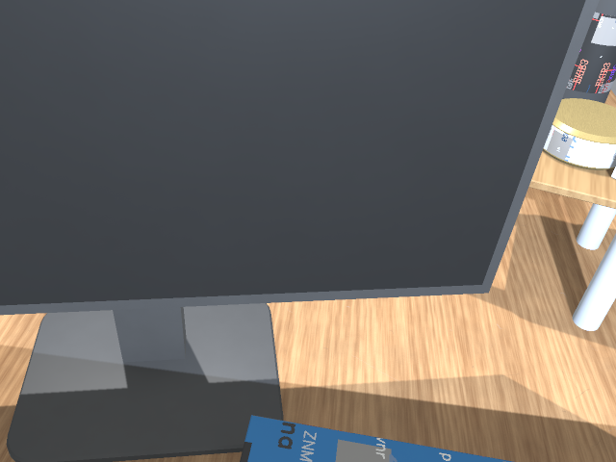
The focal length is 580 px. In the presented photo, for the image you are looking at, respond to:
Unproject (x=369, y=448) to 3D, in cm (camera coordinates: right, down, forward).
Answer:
(4.2, 14.8, 39.5)

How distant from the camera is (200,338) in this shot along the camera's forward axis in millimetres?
538

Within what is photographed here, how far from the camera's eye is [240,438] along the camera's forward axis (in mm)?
461

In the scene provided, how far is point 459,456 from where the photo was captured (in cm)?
39.6

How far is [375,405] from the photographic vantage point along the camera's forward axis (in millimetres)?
507

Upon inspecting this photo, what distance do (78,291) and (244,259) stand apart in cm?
13.0

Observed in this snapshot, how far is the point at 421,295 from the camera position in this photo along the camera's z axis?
1.616 ft

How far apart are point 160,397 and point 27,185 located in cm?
21.3

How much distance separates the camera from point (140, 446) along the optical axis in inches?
17.68

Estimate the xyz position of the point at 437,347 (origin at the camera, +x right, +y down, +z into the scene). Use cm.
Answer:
(12.6, 11.4, 56.4)

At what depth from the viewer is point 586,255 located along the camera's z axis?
0.694 metres

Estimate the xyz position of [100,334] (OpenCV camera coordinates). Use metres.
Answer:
(-0.194, 0.097, 0.532)

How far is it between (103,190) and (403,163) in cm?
20.6

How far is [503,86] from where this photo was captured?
1.235 ft

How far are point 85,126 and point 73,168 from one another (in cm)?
3.3

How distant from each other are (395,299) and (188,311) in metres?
0.215

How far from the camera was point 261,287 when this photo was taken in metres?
0.461
